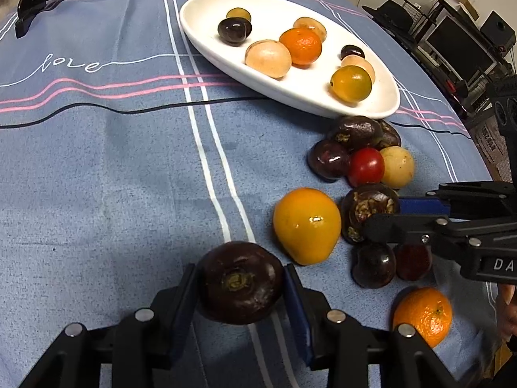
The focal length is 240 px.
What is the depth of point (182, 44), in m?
0.205
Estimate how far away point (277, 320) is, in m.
0.120
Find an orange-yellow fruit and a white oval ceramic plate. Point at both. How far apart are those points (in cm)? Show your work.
Orange-yellow fruit: pixel (306, 221), depth: about 12.4 cm
White oval ceramic plate: pixel (310, 79), depth: about 21.3 cm
Difference in the image plane: about 13.9 cm
Depth difference = 21.3 - 12.4 = 8.9 cm
Total distance = sqrt(difference in the image plane^2 + depth difference^2) = sqrt(13.9^2 + 8.9^2) = 16.5 cm
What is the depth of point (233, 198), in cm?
14.9
